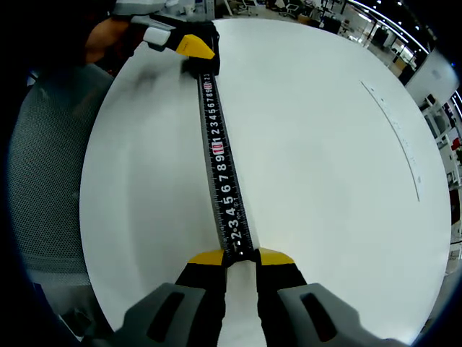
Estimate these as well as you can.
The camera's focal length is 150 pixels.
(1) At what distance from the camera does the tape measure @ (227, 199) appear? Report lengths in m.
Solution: That's 0.120 m.
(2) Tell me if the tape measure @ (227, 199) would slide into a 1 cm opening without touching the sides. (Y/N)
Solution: N.
